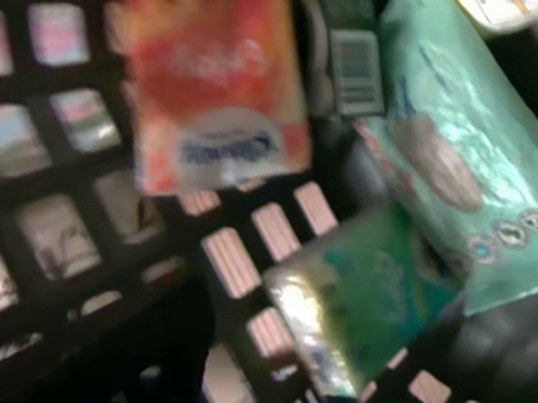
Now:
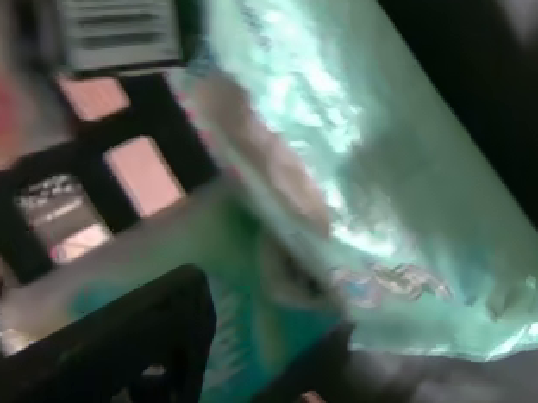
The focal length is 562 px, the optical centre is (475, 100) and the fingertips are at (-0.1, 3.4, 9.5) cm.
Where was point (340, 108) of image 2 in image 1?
[492, 123]
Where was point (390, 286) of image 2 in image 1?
[508, 239]
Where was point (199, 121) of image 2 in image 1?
[381, 154]
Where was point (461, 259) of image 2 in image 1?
out of view
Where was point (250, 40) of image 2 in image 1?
[441, 91]
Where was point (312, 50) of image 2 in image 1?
[478, 93]
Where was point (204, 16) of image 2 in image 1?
[405, 84]
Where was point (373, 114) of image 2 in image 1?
[510, 126]
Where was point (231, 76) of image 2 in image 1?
[424, 114]
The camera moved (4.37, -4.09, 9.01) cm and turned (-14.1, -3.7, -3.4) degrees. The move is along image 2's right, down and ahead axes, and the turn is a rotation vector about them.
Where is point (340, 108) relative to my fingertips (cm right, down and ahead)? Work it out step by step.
Same point in image 1: (492, 123)
Lens distortion: small
With the camera's turn undone = (492, 123) rotated by (14.1, 3.7, 3.4) degrees = (532, -15)
Parallax in x = 532 - 340 = 192 px
Pixels from centre = 532 - 475 = 57 px
Depth = (focal length * move right - pixels from centre * move ahead) / parallax = (562 * 4.37 - 57 * 9.01) / 192 = (2455.94 - 513.57) / 192 = 1942.37 / 192 = 10.1 cm
Right of the camera = (x - centre x) * depth / focal length = (340 - 475) * 10.1 / 562 = -2.4 cm
Down from the camera = (y - centre y) * depth / focal length = (108 - 100) * 10.1 / 562 = 0.1 cm
From the fingertips = (right, down, depth) - fingertips = (-2.4, 0.1, 10.1) - (-0.1, 3.4, 9.5) = (-2.3, -3.3, 0.6) cm
Between the fingers? no
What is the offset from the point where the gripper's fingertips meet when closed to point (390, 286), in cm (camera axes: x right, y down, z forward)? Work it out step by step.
Same point in image 1: (508, 239)
Lens distortion: small
With the camera's turn undone = (508, 239) rotated by (14.1, 3.7, 3.4) degrees = (539, 101)
Parallax in y = 101 - 286 = -185 px
Pixels from centre = 101 - 100 = 1 px
Depth = (focal length * move down - pixels from centre * move ahead) / parallax = (562 * (-4.09) - 1 * 9.01) / (-185) = (-2298.58 - 9.01) / (-185) = -2307.59 / (-185) = 12.5 cm
Right of the camera = (x - centre x) * depth / focal length = (390 - 475) * 12.5 / 562 = -1.9 cm
Down from the camera = (y - centre y) * depth / focal length = (286 - 100) * 12.5 / 562 = 4.1 cm
From the fingertips = (right, down, depth) - fingertips = (-1.9, 4.1, 12.5) - (-0.1, 3.4, 9.5) = (-1.8, 0.7, 3.0) cm
Between the fingers? no
